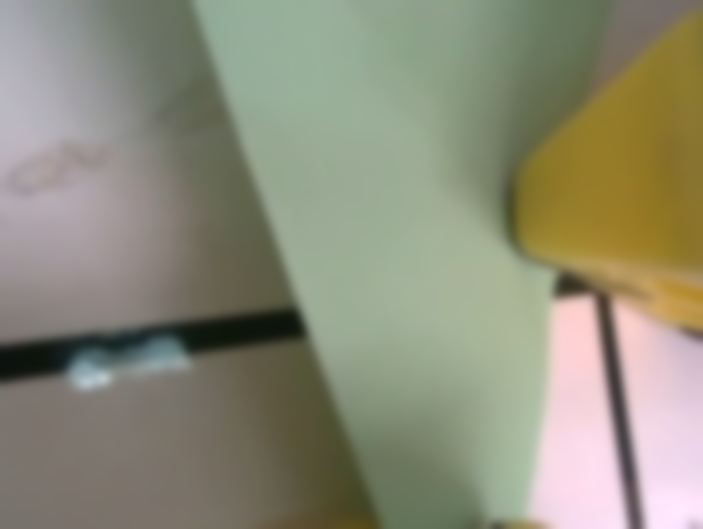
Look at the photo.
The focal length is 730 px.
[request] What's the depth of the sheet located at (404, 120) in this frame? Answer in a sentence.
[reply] The sheet located at (404, 120) is at a depth of 10.4 cm.
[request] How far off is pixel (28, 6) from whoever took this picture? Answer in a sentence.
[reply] The range from the camera to pixel (28, 6) is 8.7 cm.
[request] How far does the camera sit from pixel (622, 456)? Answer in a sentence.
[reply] The picture puts pixel (622, 456) at a depth of 12.2 cm.
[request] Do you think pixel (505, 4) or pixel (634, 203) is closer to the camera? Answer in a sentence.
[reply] Of pixel (505, 4) and pixel (634, 203), the lower depth value goes to pixel (634, 203).
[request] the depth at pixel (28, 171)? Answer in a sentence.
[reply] The distance between the camera and pixel (28, 171) comes out to 8.4 cm.
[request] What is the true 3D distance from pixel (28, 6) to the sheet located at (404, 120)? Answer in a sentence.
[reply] In the real scene, pixel (28, 6) and the sheet located at (404, 120) are separated by 4.8 cm, point to point.
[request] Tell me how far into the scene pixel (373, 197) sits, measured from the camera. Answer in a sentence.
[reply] From the lens, pixel (373, 197) is about 9.9 cm away.
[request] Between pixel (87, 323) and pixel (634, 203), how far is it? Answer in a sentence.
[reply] Between pixel (634, 203) and pixel (87, 323), the distance is 6.7 cm.
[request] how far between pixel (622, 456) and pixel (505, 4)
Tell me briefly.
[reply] Straight-line distance, pixel (622, 456) to pixel (505, 4): 8.0 cm.
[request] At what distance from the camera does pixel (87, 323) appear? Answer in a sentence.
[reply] The camera sees pixel (87, 323) at a depth of 8.5 cm.
